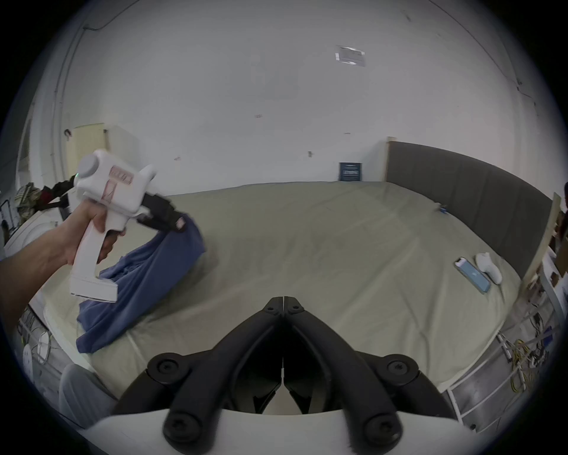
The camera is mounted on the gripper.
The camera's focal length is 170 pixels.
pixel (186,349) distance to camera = 8 inches
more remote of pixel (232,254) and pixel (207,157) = pixel (207,157)
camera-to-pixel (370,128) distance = 39 inches
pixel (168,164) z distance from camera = 41 inches
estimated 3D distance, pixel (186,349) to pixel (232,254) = 11 inches
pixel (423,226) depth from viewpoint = 19 inches
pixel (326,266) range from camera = 15 inches
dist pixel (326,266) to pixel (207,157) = 44 inches
